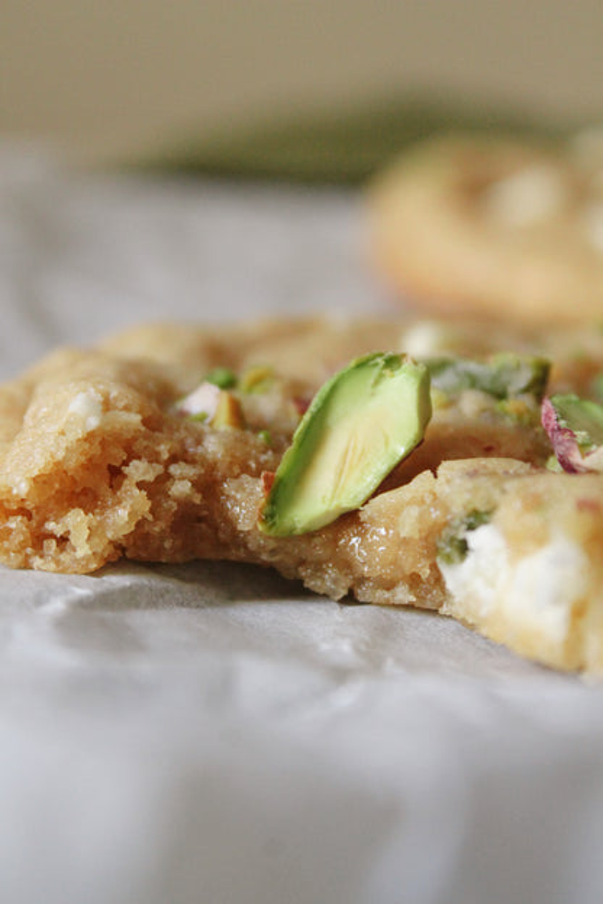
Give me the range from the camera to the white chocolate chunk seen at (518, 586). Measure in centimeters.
11.7 cm.
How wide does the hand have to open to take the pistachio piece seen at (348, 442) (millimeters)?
8 mm.
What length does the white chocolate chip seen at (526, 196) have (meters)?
0.010 m.
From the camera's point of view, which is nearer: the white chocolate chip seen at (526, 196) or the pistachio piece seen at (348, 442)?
The pistachio piece.
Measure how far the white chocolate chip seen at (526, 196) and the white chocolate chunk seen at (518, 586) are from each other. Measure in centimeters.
9.9 cm.
